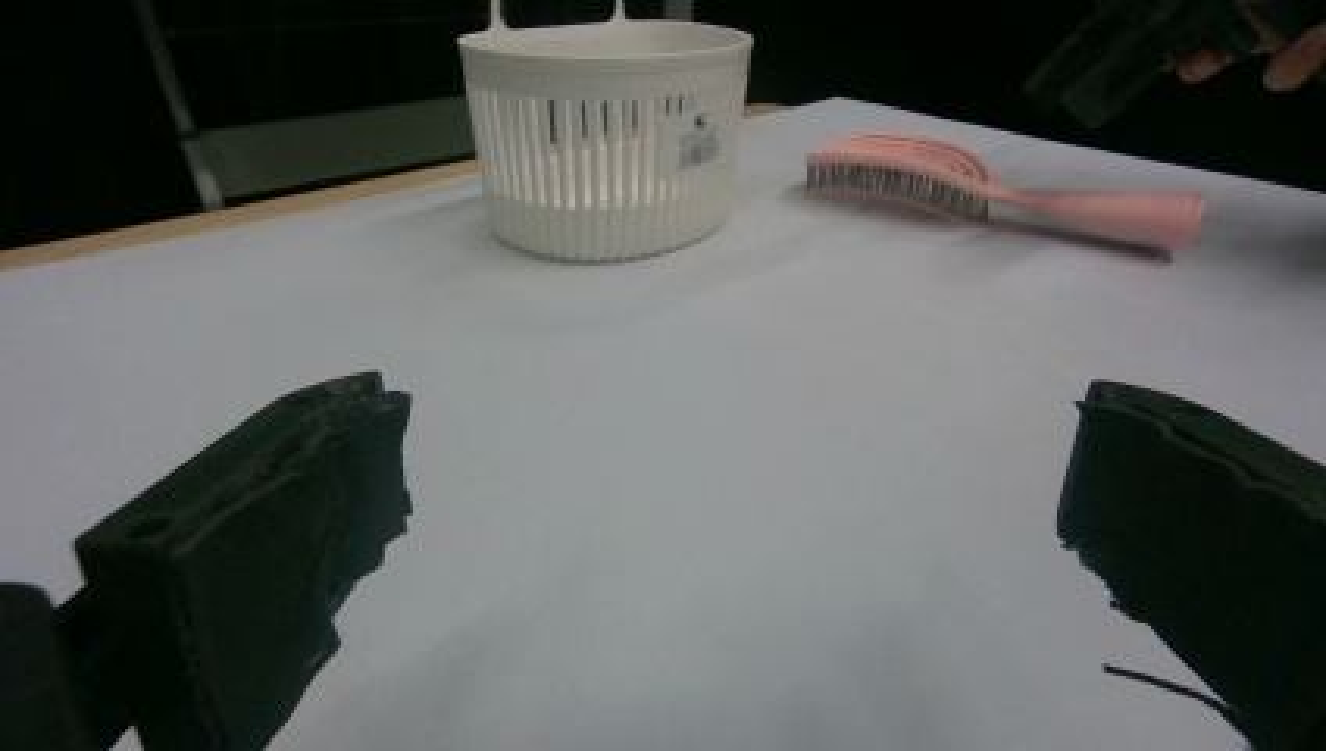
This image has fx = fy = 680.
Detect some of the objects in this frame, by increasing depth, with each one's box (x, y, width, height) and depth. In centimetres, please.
white plastic basket: [457, 0, 294, 263]; 32.2 cm
pink hair brush: [807, 135, 397, 115]; 41.2 cm

